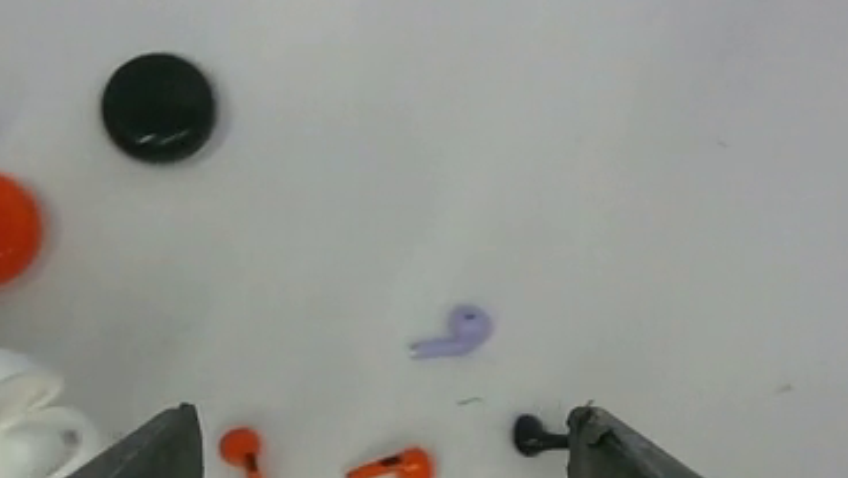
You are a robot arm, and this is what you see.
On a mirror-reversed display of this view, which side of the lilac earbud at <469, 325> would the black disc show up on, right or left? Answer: right
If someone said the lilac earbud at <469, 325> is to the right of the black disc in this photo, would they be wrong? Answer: no
